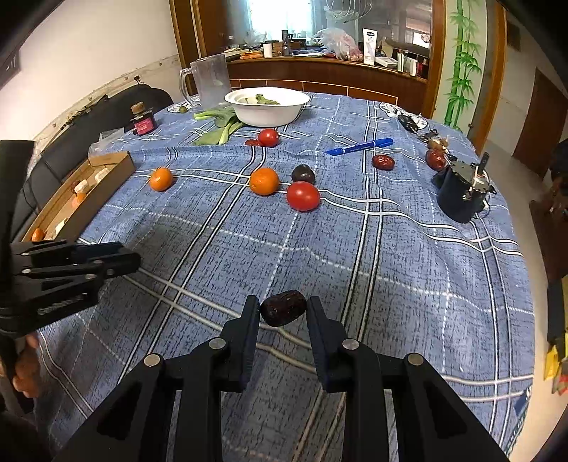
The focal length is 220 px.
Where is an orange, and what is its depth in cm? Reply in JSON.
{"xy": [263, 182], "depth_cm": 22.0}
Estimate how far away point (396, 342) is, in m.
0.131
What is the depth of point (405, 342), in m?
0.129
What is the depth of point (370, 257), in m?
0.177
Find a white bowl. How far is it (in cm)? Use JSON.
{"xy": [255, 114], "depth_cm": 31.0}
